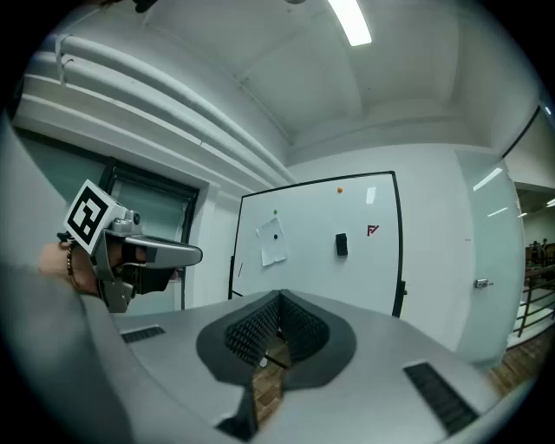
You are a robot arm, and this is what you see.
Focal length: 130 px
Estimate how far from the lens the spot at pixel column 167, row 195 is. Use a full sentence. From where the picture was taken, the spot at pixel column 167, row 195 is about 1.081 m away.
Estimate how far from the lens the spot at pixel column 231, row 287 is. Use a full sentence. From where the picture was taken, the spot at pixel column 231, row 287 is about 1.077 m away.
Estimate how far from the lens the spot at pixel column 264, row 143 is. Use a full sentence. From where the picture was taken, the spot at pixel column 264, row 143 is about 1.760 m away.
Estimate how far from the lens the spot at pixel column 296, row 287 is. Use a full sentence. From where the picture was taken, the spot at pixel column 296, row 287 is about 0.761 m away.
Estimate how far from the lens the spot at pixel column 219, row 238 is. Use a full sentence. From where the picture was taken, the spot at pixel column 219, row 238 is about 1.271 m away.
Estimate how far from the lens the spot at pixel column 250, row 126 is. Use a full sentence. From where the picture was taken, the spot at pixel column 250, row 126 is about 1.553 m away.
